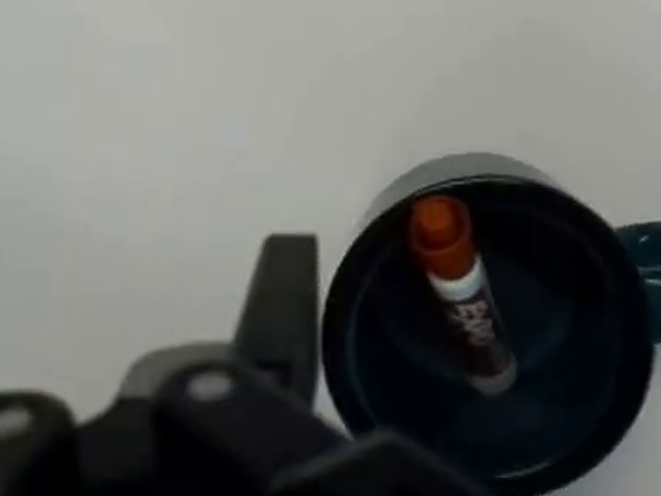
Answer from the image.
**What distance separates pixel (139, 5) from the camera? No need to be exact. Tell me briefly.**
Measured from the camera, pixel (139, 5) is 16 inches away.

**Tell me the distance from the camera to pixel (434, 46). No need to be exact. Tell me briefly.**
The photo places pixel (434, 46) at a depth of 16 inches.

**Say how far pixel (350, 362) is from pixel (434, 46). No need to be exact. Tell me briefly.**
The 3D distance between pixel (350, 362) and pixel (434, 46) comes to 5 inches.

